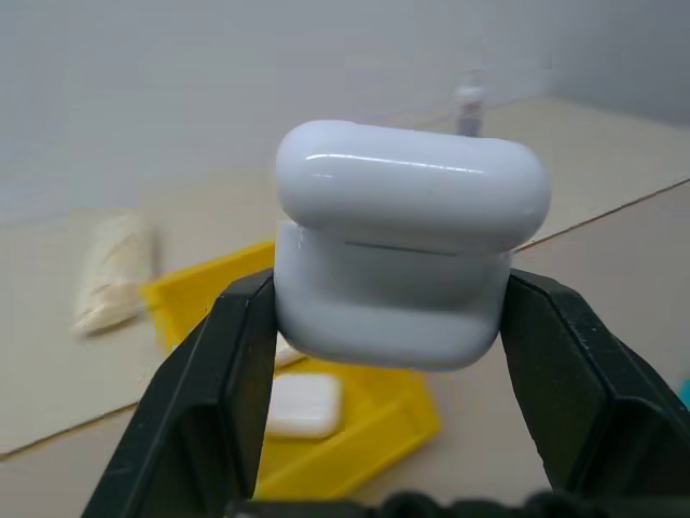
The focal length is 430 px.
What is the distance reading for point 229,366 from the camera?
64mm

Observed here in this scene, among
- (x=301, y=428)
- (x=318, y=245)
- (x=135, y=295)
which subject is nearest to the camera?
(x=318, y=245)

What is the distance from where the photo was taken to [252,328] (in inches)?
2.97

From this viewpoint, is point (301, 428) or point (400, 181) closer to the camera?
point (400, 181)

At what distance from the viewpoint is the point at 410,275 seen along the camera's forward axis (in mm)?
83

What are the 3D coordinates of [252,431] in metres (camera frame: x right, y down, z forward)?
(-0.015, 0.029, 0.072)

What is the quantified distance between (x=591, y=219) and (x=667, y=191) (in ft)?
0.425

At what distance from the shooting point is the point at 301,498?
19.3 centimetres

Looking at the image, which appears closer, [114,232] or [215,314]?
[215,314]

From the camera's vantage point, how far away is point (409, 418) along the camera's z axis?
22.0cm

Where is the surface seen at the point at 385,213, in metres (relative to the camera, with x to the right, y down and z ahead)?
(0.007, -0.008, 0.070)

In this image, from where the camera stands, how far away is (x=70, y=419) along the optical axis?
0.923ft

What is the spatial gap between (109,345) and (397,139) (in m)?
0.341

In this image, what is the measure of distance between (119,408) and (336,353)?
0.261 m

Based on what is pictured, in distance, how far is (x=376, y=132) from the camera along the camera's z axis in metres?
0.072

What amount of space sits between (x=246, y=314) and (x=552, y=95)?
3.074 feet

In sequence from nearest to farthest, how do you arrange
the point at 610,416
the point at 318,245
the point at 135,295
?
the point at 610,416 → the point at 318,245 → the point at 135,295

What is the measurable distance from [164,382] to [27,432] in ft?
0.960

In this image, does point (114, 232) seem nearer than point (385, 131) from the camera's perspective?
No

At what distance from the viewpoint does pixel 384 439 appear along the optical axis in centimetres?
21.5

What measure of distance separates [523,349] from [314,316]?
0.042m

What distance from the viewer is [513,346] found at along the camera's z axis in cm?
8.6

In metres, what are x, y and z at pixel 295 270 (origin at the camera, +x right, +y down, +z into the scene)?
(-0.009, 0.002, 0.085)
